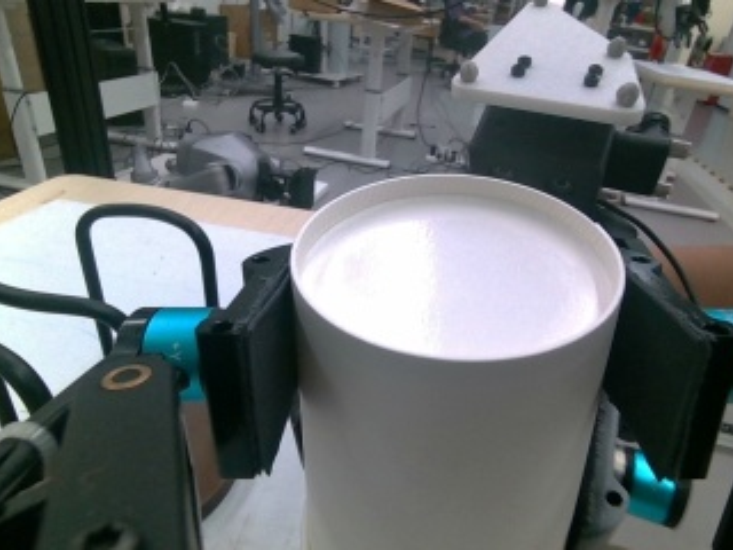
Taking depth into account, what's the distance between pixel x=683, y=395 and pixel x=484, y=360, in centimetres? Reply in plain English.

Estimated: 3.2 centimetres.

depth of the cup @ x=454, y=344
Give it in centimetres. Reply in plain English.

7.8 centimetres.

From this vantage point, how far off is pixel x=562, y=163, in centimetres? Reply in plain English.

Close to 14.3 centimetres.

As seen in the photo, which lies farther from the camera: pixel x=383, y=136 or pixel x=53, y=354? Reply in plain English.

My answer is pixel x=383, y=136.

